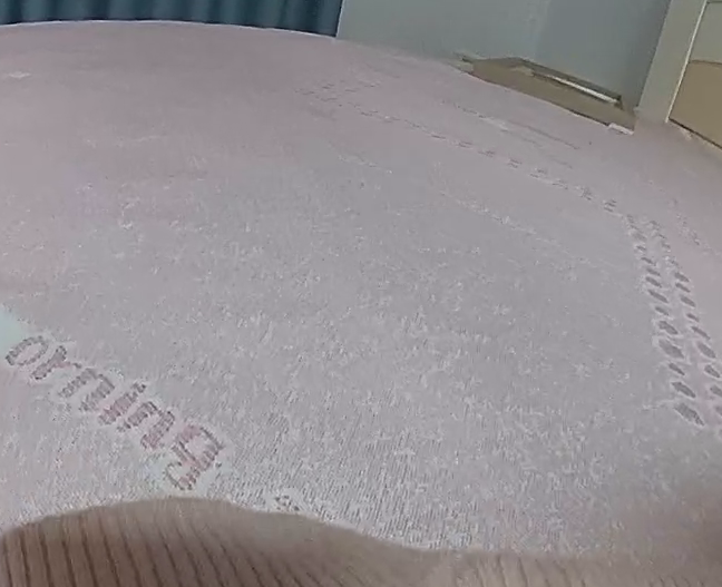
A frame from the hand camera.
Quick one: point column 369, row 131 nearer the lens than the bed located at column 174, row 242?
No
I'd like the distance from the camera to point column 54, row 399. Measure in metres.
0.205 metres
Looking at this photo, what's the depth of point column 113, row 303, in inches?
10.4 inches
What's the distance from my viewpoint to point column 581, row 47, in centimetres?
210.8 centimetres
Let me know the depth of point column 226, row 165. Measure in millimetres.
453 millimetres
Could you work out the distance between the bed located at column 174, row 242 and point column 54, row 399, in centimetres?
13.5 centimetres
